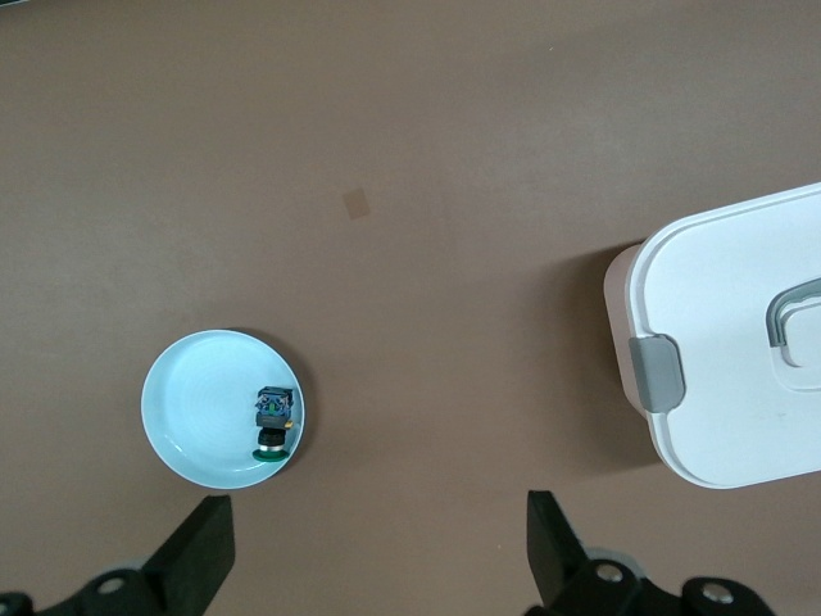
How far apart sideways are the gripper tips and the small blue-and-green-topped component @ (272, 419), and in what direction?
1. left 14.6 cm
2. right 14.6 cm
1
Would the gripper still be short of the small blue-and-green-topped component @ (272, 419) after advancing 60 cm in the direction it points?
1. Yes
2. No
2
